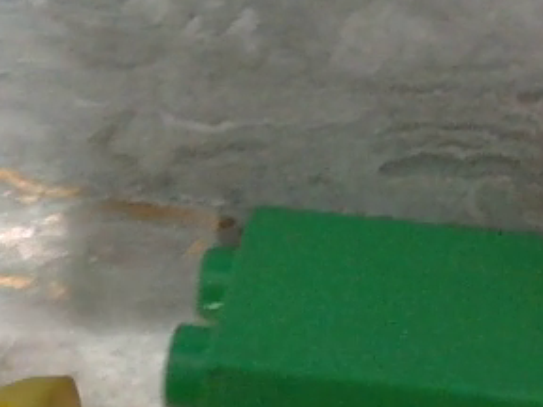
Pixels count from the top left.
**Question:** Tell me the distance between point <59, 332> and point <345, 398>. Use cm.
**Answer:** Looks like 5.5cm.

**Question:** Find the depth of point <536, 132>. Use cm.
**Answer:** That's 8.8cm.

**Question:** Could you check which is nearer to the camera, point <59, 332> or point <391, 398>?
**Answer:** Looks like point <391, 398>.

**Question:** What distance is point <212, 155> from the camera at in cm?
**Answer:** I'd say 9.5cm.

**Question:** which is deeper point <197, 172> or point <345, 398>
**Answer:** It would be point <197, 172>.

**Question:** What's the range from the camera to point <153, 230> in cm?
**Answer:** 10.1cm or so.

